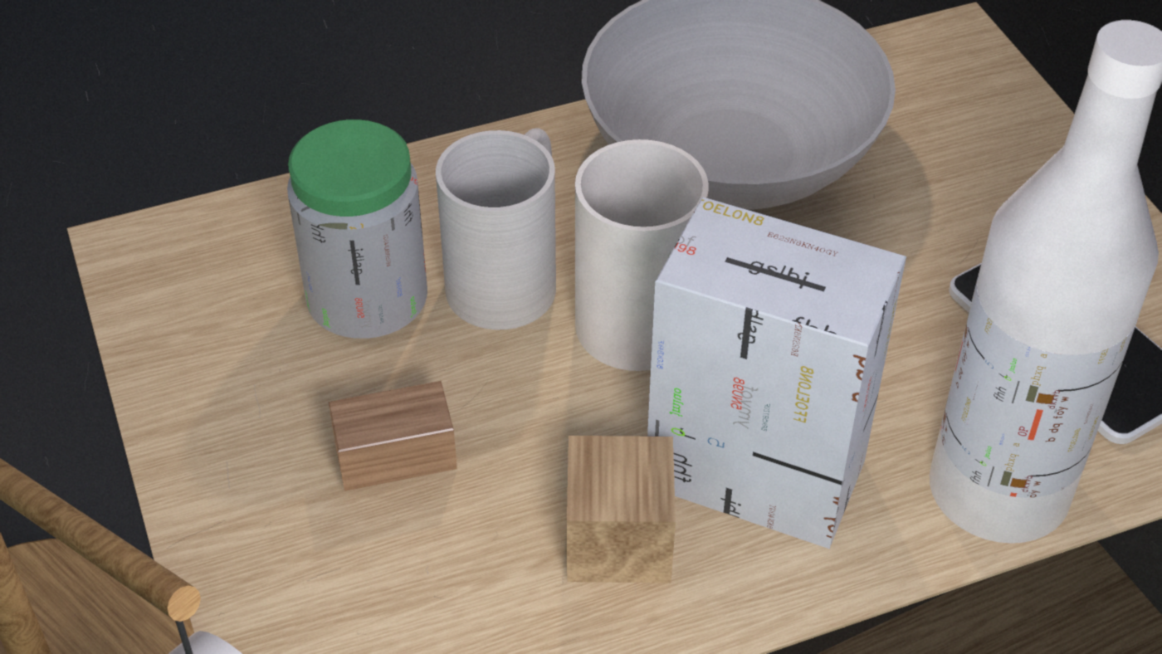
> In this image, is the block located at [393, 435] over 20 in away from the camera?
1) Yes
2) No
1
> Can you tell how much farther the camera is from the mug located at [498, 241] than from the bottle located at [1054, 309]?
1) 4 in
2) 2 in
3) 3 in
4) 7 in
4
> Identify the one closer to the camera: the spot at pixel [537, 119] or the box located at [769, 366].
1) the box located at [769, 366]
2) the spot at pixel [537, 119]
1
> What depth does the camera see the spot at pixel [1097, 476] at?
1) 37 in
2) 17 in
1
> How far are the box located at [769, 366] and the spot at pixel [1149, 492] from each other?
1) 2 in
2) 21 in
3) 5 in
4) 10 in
4
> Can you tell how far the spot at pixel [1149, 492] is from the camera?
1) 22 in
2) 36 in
2
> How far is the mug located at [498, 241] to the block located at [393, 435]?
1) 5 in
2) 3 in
1
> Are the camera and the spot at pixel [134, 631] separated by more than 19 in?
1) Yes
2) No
1
